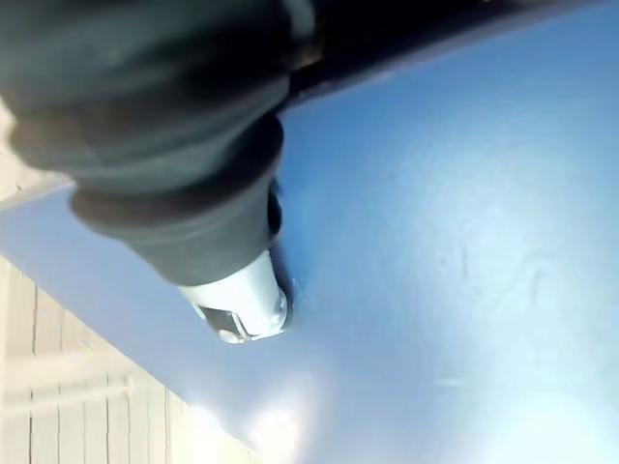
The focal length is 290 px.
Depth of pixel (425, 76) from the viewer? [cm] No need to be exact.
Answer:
Approximately 5 centimeters.
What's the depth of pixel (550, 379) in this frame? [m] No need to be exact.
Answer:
Approximately 0.08 meters.
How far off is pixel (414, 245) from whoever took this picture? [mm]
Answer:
Approximately 70 millimeters.
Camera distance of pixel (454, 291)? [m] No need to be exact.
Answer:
Approximately 0.07 meters.
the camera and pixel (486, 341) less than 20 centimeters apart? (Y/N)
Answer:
Y.
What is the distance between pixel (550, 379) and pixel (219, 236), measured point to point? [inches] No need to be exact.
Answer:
Approximately 4 inches.
